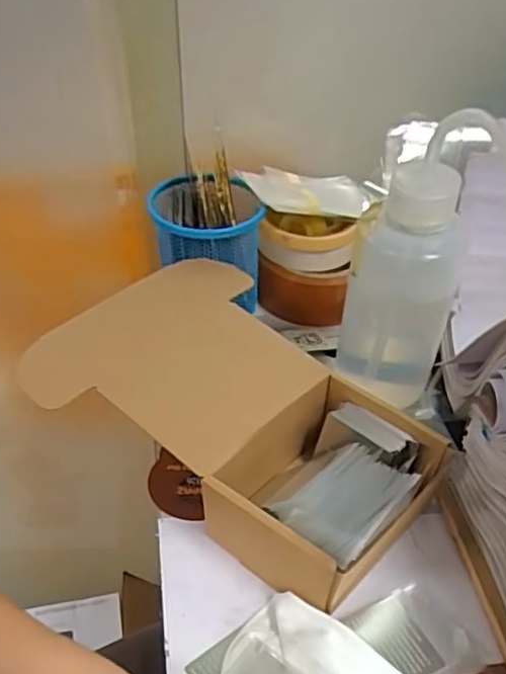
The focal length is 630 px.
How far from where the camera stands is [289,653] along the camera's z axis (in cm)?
30.8

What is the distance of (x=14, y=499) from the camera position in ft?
3.47

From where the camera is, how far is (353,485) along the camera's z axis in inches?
12.93

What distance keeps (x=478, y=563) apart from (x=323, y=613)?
109 mm

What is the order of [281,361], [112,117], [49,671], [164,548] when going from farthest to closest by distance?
[112,117] > [281,361] > [164,548] > [49,671]

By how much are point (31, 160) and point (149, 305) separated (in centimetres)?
45.6

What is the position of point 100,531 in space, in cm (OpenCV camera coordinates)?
(-24.6, 31.6, 96.8)

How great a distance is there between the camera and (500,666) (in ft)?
1.06

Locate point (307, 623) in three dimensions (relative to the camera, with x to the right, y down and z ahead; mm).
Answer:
(31, 161, 326)

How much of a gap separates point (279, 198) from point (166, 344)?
16.4 centimetres

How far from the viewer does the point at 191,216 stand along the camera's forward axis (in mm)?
528

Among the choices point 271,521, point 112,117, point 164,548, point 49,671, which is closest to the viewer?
point 49,671

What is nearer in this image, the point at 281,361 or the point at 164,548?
the point at 164,548

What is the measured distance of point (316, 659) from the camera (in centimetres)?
30.5

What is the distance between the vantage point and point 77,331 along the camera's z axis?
431 millimetres

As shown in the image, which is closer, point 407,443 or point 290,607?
point 290,607

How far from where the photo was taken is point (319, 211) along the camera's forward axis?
1.771ft

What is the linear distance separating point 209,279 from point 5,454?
768 mm

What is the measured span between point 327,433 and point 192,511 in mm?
104

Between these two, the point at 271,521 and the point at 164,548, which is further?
the point at 164,548

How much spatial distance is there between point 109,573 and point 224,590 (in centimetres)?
64.0

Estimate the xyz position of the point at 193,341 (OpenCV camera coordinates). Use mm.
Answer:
(-41, 7, 444)

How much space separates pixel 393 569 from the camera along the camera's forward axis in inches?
14.74
